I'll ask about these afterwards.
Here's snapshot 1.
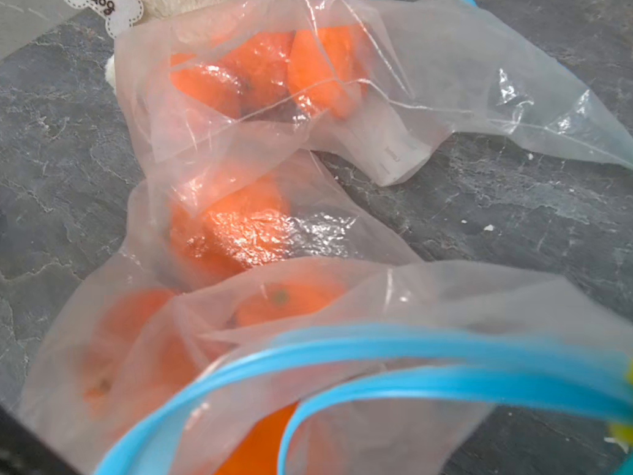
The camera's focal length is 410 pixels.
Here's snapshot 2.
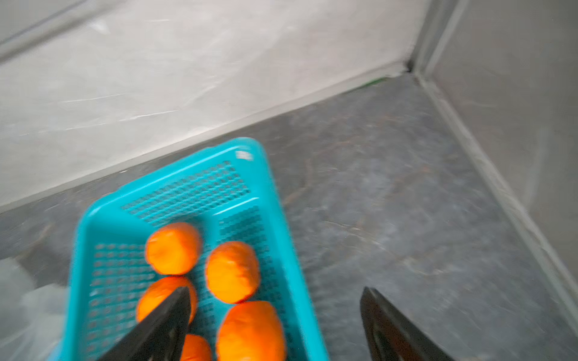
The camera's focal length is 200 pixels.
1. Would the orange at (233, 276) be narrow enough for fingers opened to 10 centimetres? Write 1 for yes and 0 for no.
1
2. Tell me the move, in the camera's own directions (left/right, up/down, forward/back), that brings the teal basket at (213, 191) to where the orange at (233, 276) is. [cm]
right by 4.2, then down by 9.0, then back by 5.9
